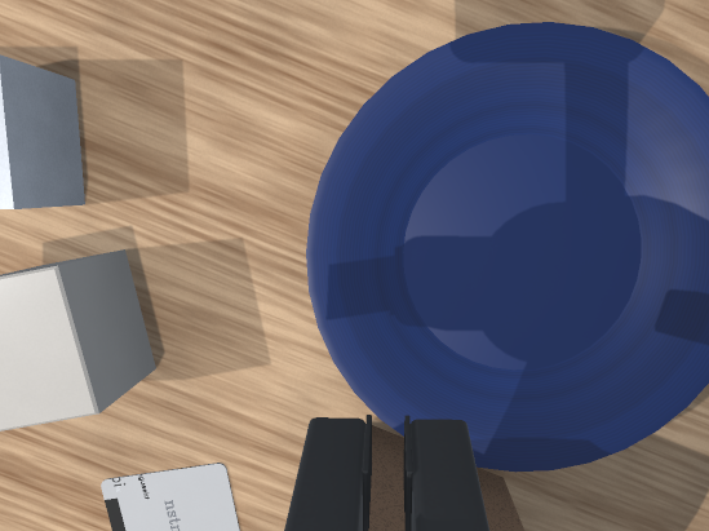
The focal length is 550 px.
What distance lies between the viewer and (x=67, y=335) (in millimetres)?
179

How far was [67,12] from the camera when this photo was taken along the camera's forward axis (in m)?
0.210

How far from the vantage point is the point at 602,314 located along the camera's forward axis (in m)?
0.211

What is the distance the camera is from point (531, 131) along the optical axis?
0.202 metres

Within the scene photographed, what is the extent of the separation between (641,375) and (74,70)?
0.242 metres

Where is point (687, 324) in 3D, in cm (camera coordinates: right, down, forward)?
(12.4, 2.2, 20.0)

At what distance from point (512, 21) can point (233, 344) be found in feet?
0.534

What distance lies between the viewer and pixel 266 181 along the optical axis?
0.705 ft

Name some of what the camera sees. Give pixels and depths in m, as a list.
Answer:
- card (177, 526): 0.237 m
- plate (535, 244): 0.208 m
- block (57, 339): 0.179 m

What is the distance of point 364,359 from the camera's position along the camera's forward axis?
0.677 ft

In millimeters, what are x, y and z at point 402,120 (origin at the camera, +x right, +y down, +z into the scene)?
(17, -51, 195)

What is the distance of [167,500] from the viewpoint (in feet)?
0.773

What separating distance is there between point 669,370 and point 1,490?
10.85 inches

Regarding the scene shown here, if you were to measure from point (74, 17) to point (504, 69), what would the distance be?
0.519ft

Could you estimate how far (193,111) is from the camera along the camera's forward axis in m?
0.213
